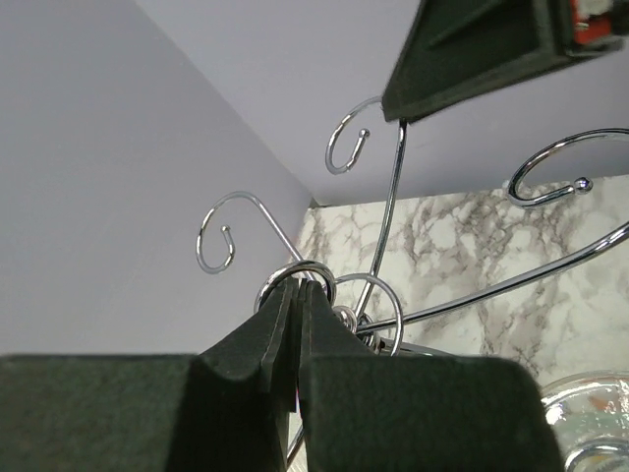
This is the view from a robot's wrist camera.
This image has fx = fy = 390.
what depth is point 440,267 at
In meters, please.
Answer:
Roughly 0.527 meters.
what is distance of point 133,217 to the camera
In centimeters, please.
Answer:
49.2 centimeters or so.
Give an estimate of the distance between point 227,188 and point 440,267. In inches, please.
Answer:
That's roughly 13.6 inches.
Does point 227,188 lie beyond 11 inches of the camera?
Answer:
Yes.
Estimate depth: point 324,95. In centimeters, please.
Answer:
The camera is 54.6 centimeters from point 324,95.
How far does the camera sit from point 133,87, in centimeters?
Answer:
49.4 centimeters from the camera.
